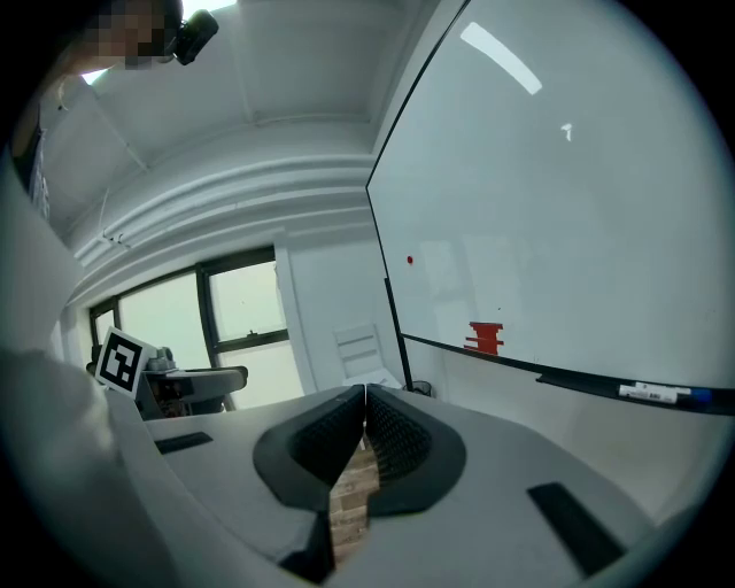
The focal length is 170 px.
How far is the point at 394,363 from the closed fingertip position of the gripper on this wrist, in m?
1.536

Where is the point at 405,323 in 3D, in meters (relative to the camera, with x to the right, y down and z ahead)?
(0.198, 0.141, 0.853)

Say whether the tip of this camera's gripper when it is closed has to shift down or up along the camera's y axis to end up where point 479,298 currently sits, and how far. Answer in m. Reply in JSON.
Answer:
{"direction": "up", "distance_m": 0.046}

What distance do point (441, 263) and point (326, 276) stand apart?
43.61 inches

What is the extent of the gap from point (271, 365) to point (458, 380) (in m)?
1.645

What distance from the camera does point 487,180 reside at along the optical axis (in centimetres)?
30.7

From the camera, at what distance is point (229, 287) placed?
59.70 inches

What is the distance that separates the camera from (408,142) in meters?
0.518

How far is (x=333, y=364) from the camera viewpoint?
4.613 ft

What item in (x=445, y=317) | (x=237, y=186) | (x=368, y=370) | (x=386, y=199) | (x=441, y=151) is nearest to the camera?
(x=441, y=151)

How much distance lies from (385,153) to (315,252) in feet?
3.254

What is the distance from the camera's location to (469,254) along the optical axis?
417 mm

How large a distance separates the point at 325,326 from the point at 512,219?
137.9 cm

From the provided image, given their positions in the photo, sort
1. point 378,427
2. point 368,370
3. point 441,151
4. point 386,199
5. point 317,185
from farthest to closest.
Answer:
point 368,370, point 317,185, point 386,199, point 441,151, point 378,427

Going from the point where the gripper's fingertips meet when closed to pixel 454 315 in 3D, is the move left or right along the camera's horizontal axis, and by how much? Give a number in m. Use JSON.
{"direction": "right", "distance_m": 0.285}

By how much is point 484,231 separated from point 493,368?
0.690 metres

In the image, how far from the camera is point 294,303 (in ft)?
4.512

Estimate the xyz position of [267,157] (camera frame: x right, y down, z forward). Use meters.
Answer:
(-0.975, -1.350, 1.301)

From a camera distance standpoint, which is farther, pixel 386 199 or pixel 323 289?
pixel 323 289

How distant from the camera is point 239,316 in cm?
151.9

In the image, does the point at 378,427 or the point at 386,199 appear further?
the point at 386,199

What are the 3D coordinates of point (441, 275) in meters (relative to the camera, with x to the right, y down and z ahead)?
(0.246, -0.067, 0.540)

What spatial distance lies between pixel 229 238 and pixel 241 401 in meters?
1.645

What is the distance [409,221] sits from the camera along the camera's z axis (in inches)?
25.52

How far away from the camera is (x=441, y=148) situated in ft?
1.292

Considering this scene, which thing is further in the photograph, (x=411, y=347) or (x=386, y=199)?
(x=411, y=347)

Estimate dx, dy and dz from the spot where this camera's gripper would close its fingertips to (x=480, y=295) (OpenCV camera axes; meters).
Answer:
(0.303, -0.052, 0.297)
